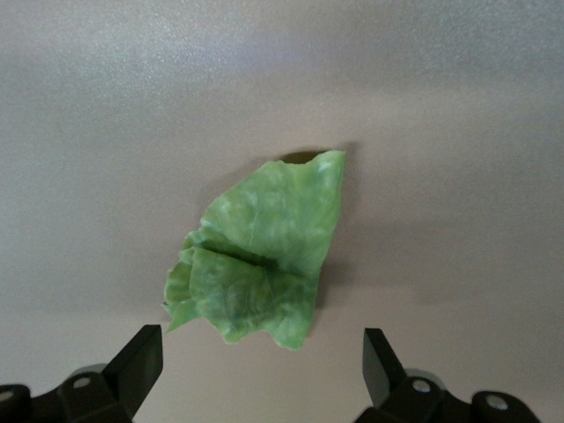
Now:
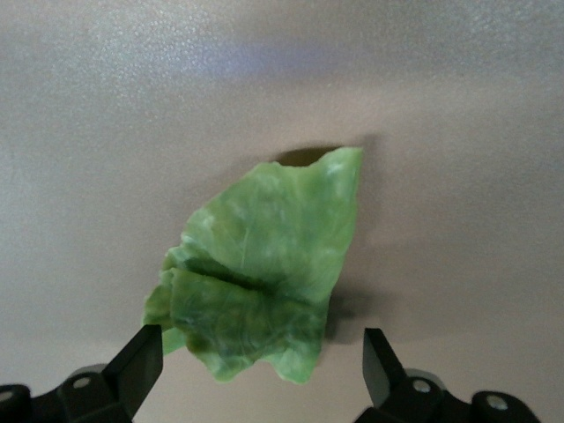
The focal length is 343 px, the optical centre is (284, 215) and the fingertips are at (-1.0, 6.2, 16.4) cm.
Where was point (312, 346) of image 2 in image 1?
[305, 314]
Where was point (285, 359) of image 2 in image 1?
[282, 327]
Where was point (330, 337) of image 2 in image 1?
[320, 306]
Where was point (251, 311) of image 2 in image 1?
[256, 282]
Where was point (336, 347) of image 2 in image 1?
[325, 314]
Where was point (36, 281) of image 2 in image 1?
[71, 261]
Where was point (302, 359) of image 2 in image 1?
[296, 326]
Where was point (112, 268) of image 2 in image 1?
[138, 249]
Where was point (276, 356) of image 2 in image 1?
[274, 324]
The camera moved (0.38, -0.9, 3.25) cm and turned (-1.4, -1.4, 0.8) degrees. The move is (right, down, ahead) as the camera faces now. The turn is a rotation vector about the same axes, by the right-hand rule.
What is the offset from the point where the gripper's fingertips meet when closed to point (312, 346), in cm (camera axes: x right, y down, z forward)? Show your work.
Match in image 1: (305, 314)
Lens distortion: small
With the camera's turn undone = (305, 314) rotated by (1.4, 1.4, -0.8) degrees = (315, 305)
Shift in y = 305 − 346 = -41 px
Pixels from centre = 305 − 215 = 90 px
Depth = (focal length × move down − pixels from centre × move ahead) ÷ shift = (343 × (-0.9) − 90 × 3.25) ÷ (-41) = (-308.7 − 292.5) ÷ (-41) = -601.2 ÷ (-41) = 14.7 cm
Right of the camera = (x − centre x) × depth ÷ focal length = (312 − 284) × 14.7 ÷ 343 = 1.2 cm
Down from the camera = (y − centre y) × depth ÷ focal length = (346 − 215) × 14.7 ÷ 343 = 5.6 cm
From the fingertips = (right, down, depth) − fingertips = (1.2, 5.6, 14.7) − (-1.0, 6.2, 16.4) = (2.2, -0.6, -1.7) cm
If I closed now, would that point be between the fingertips? maybe
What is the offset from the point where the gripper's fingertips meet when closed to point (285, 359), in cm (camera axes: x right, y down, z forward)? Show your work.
Match in image 1: (282, 327)
Lens distortion: small
With the camera's turn undone = (282, 327) rotated by (1.4, 1.4, -0.8) degrees = (292, 318)
Shift in y = 318 − 359 = -41 px
Pixels from centre = 318 − 215 = 103 px
Depth = (focal length × move down − pixels from centre × move ahead) ÷ shift = (343 × (-0.9) − 103 × 3.25) ÷ (-41) = (-308.7 − 334.75) ÷ (-41) = -643.45 ÷ (-41) = 15.7 cm
Right of the camera = (x − centre x) × depth ÷ focal length = (285 − 284) × 15.7 ÷ 343 = 0.0 cm
Down from the camera = (y − centre y) × depth ÷ focal length = (359 − 215) × 15.7 ÷ 343 = 6.6 cm
From the fingertips = (right, down, depth) − fingertips = (0.0, 6.6, 15.7) − (-1.0, 6.2, 16.4) = (1.0, 0.4, -0.7) cm
If I closed now, would that point be between the fingertips? yes
